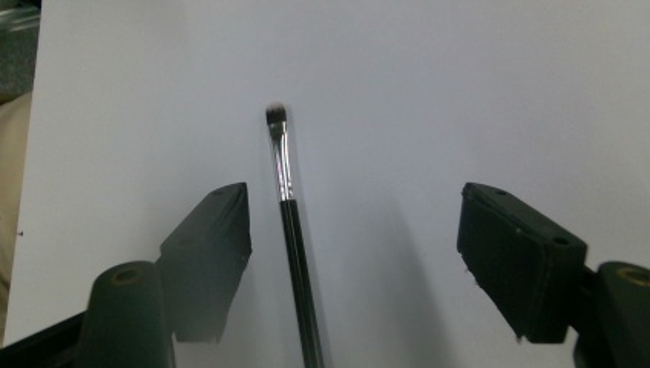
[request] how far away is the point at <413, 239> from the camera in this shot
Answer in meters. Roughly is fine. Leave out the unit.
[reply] 0.14
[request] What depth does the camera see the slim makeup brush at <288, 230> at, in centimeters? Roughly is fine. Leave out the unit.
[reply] 14
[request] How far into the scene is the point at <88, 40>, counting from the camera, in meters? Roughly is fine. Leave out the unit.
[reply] 0.19
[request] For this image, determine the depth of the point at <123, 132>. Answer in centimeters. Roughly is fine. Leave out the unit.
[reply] 17
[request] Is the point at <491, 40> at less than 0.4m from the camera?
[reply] yes
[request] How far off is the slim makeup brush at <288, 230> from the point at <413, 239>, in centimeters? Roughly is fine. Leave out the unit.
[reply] 5
